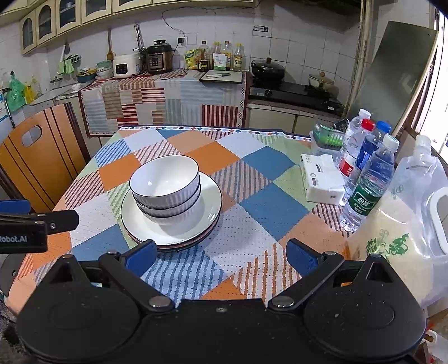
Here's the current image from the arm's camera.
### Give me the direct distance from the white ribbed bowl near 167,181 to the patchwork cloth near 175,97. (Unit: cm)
120.4 centimeters.

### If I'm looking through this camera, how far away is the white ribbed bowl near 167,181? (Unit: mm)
343 millimeters.

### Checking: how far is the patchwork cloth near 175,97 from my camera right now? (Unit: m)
1.328 meters.

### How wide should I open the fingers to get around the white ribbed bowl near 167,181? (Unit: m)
0.112 meters.

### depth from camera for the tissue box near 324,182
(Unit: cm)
44.3 centimeters.

